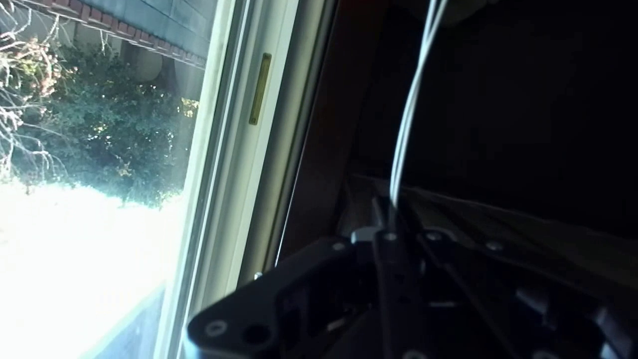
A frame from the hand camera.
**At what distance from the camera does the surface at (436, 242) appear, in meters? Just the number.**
0.123

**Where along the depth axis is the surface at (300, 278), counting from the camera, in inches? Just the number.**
4.0

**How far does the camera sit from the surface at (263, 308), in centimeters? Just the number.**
9.1

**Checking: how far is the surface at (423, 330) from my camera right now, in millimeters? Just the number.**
75

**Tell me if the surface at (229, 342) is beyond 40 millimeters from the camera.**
yep

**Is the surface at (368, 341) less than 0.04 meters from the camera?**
nope

